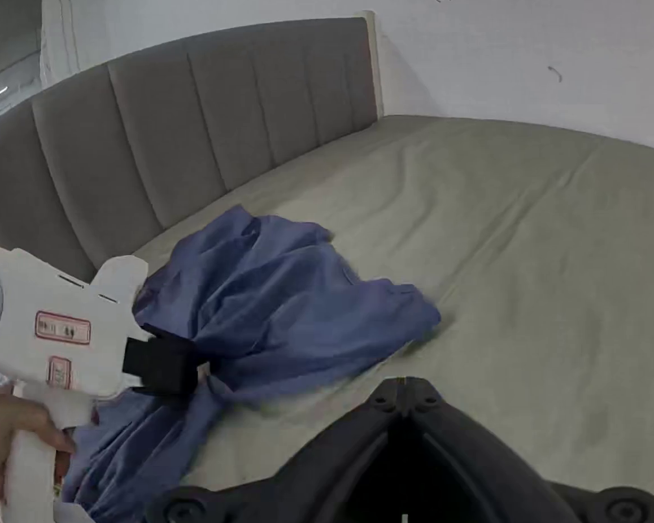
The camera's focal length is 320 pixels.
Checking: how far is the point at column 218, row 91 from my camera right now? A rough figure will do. 61 cm
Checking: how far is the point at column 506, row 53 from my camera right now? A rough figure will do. 68 cm
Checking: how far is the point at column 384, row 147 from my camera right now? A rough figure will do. 73 cm
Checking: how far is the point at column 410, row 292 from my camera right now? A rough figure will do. 31 cm
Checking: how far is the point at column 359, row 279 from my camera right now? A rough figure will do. 36 cm
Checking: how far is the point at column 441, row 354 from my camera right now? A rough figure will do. 26 cm
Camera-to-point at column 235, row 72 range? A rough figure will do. 62 cm
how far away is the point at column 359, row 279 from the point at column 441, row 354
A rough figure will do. 13 cm
